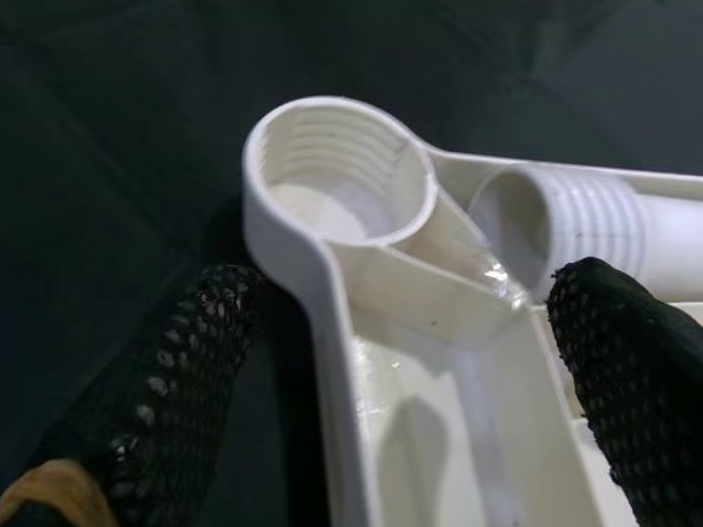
The depth of the empty threaded socket at pixel (328, 173) is 17.5 cm.
Comparing point (613, 414) and point (615, 195), the smaller distance from the camera belongs to point (613, 414).
The distance from the camera to point (154, 193) comes out to 15.5 cm.
The direct distance between the empty threaded socket at pixel (328, 173) and point (487, 261) works out to 6.3 cm.
Relative to the camera, point (294, 333) sits at a depth of 15.1 cm.
